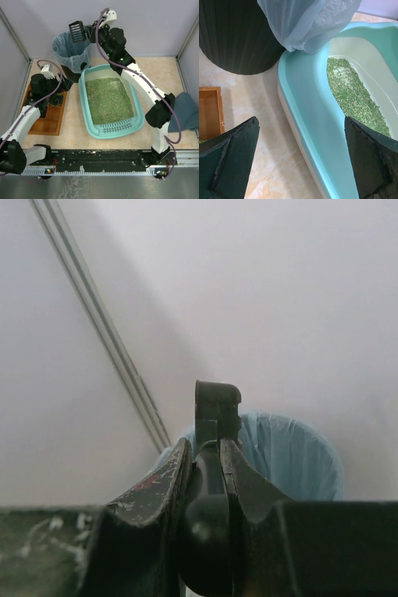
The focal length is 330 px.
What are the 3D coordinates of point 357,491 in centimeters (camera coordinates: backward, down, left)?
(-53.8, 16.0, -27.2)

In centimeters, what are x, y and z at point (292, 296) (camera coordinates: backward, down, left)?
(-40.1, -12.7, -11.8)

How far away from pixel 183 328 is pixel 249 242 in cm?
20.7

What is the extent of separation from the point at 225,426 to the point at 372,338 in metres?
0.276

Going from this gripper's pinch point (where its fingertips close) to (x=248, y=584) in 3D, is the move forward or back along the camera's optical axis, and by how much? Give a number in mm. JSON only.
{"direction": "back", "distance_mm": 89}

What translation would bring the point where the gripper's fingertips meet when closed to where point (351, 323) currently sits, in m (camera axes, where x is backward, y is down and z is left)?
(-0.223, -0.110, -0.174)

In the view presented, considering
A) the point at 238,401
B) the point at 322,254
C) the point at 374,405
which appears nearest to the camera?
the point at 238,401

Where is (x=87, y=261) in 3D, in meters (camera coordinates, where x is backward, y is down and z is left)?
(-0.621, -0.256, 0.209)

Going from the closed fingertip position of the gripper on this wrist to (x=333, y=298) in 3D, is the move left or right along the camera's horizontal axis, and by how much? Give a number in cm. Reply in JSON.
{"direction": "right", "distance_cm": 15.1}

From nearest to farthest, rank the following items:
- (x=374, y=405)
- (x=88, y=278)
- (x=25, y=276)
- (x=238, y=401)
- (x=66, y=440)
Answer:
(x=238, y=401) → (x=374, y=405) → (x=25, y=276) → (x=88, y=278) → (x=66, y=440)

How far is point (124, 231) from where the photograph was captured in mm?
517

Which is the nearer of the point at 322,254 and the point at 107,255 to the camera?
the point at 322,254

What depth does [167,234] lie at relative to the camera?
46.6 centimetres

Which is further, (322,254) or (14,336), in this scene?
(14,336)

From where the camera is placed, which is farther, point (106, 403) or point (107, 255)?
point (106, 403)

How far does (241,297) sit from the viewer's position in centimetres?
45.3

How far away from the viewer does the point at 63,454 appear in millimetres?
696

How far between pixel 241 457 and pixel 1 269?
1.950ft

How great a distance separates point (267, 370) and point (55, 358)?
41.0 centimetres

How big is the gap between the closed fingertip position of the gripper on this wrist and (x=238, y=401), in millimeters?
48

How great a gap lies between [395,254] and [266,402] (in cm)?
30.0

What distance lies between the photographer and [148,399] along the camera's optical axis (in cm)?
80.2

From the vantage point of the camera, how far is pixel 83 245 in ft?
1.962

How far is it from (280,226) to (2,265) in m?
0.453

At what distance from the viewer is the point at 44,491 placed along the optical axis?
2.239 ft

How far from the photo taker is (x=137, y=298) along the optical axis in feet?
1.966

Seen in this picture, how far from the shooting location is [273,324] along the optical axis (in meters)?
0.445
